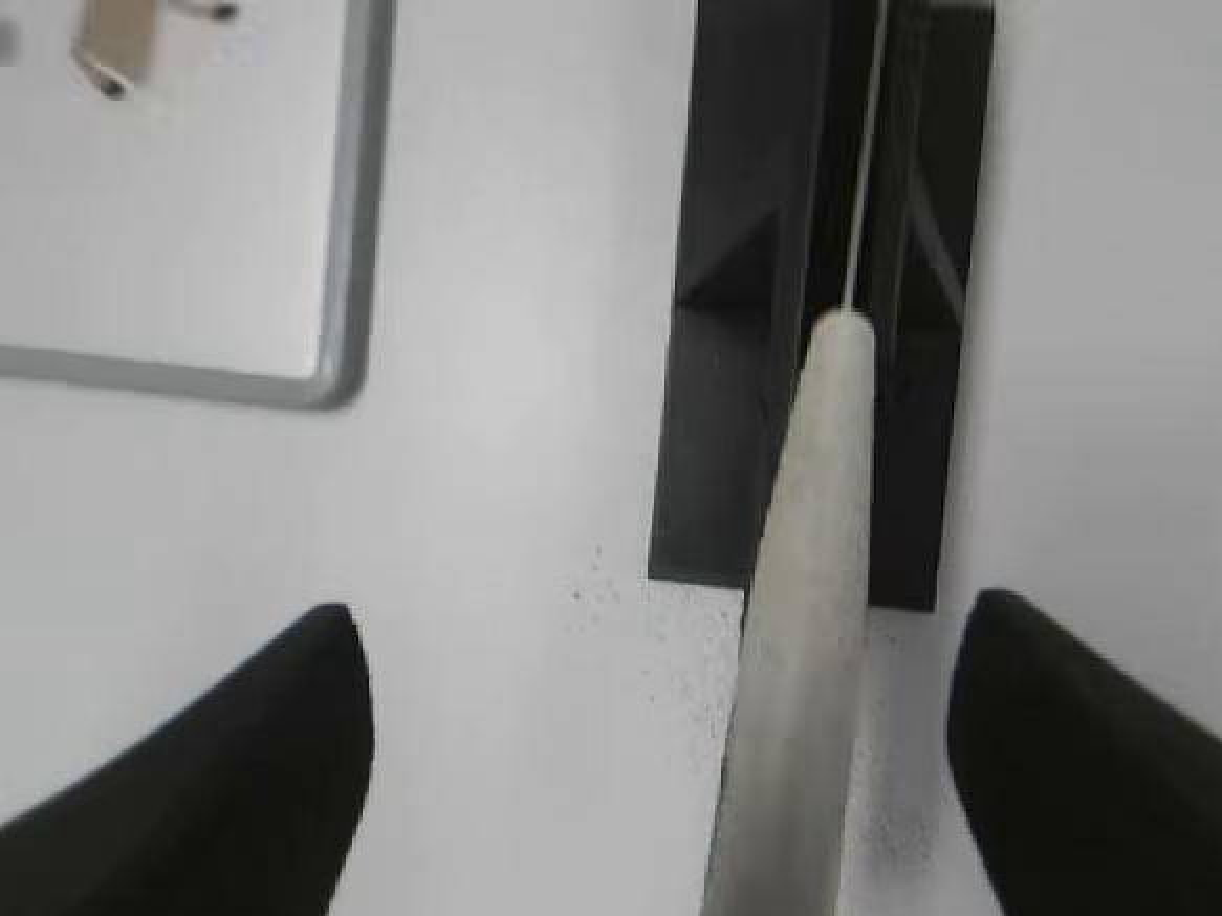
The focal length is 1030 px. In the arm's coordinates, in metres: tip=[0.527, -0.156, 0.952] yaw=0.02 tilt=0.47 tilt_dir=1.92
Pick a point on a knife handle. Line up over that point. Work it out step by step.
Knife handle: at (808, 631)
Spot straight below the gripper: (749, 563)
Offset right in the picture ≈ 0.016 m
Offset up in the picture ≈ 0.002 m
Picture right, in the arm's axes = (cos(yaw), sin(yaw)) = (cos(0.02), sin(0.02)) = (1.000, 0.020)
Picture up, in the arm's axes = (-sin(yaw), cos(yaw)) = (-0.020, 1.000)
Move = offset right * picture right + offset up * picture up = 0.016 * (1.000, 0.020) + 0.002 * (-0.020, 1.000) = (0.016, 0.002) m
Target = tip + move = (0.527, -0.156) + (0.016, 0.002) = (0.543, -0.154) m
Distance to move = sqrt(0.016^2 + 0.002^2) = 0.016 m
Lined up to begin with (within 0.02 m)? 0.016 < 0.02, so yes
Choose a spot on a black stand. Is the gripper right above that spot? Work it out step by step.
Black stand: at (734, 315)
Spot straight below the gripper: (749, 563)
Offset right in the picture ≈ -0.004 m
Offset up in the picture ≈ 0.068 m
Picture right, in the arm's axes = (cos(yaw), sin(yaw)) = (cos(0.02), sin(0.02)) = (1.000, 0.020)
Picture up, in the arm's axes = (-sin(yaw), cos(yaw)) = (-0.020, 1.000)
Move = offset right * picture right + offset up * picture up = -0.004 * (1.000, 0.020) + 0.068 * (-0.020, 1.000) = (-0.005, 0.068) m
Target = tip + move = (0.527, -0.156) + (-0.005, 0.068) = (0.522, -0.088) m
Distance to move = sqrt((-0.005)^2 + 0.068^2) = 0.068 m
Lined up (within 0.02 m)? 0.068 >= 0.02, so no
